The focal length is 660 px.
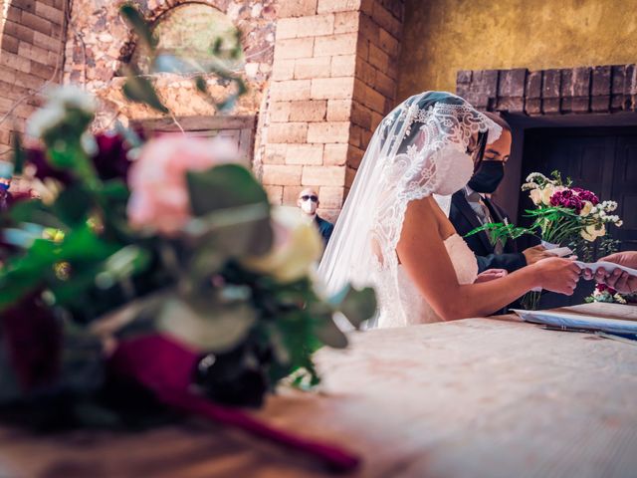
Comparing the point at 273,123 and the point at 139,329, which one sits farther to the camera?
the point at 273,123

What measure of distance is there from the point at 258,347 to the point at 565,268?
1844 mm

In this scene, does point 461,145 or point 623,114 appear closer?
point 461,145

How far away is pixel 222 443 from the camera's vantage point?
1.58ft

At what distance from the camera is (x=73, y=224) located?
51 cm

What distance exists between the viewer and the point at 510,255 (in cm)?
280

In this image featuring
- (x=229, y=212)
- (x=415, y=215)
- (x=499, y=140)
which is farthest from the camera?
(x=499, y=140)

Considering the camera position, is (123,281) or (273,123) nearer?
(123,281)

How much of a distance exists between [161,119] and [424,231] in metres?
6.08

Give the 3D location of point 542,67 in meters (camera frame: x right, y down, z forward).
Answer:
(1.99, -1.52, 5.86)

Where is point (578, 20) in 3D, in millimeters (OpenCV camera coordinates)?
(2269, -1904, 5766)

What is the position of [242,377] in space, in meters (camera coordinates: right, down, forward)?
(-0.06, 0.12, 0.55)

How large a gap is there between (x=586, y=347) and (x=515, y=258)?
1.32 meters

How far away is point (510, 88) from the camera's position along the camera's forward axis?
18.9 ft

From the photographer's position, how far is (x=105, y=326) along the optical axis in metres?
0.45

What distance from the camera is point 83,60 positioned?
312 inches

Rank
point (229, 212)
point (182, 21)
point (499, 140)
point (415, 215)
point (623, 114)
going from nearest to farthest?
point (229, 212), point (415, 215), point (499, 140), point (623, 114), point (182, 21)

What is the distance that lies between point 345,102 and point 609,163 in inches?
100.0

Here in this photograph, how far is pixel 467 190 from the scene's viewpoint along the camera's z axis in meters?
3.24

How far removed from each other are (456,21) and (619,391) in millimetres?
5831

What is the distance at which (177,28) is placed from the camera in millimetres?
7238

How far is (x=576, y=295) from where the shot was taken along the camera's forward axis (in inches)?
248

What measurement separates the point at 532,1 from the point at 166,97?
148 inches
